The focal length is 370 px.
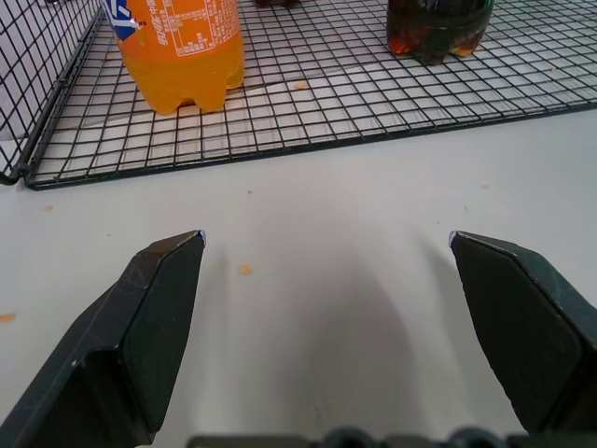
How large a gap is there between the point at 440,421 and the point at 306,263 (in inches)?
2.57

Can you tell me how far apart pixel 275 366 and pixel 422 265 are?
64 mm

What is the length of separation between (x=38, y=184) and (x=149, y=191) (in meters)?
0.054

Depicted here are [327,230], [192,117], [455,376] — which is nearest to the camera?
[455,376]

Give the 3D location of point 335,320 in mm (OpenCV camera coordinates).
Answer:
(12, 31, 121)

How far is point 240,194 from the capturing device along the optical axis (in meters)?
0.164

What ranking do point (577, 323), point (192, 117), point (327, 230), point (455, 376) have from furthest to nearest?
point (192, 117), point (327, 230), point (455, 376), point (577, 323)

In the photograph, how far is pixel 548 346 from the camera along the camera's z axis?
0.065 m

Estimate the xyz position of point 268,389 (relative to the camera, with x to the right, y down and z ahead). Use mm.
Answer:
(-9, 48, 107)

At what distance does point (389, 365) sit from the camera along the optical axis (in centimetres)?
11.0

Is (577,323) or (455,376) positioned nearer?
(577,323)

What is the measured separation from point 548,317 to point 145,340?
0.072 m

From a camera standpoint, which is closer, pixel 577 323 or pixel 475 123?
pixel 577 323

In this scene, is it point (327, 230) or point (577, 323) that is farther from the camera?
point (327, 230)

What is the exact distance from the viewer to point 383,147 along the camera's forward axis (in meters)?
0.184

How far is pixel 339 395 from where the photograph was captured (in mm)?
104

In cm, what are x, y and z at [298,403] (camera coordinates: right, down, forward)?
(0.0, 5.0, 10.3)

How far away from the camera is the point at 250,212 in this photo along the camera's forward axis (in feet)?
0.513

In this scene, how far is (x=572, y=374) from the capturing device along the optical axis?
6.0cm

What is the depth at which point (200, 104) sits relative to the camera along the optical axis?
0.665 ft

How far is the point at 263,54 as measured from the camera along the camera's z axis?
255 mm

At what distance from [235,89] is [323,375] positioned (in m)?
0.182

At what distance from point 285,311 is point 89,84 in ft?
0.690
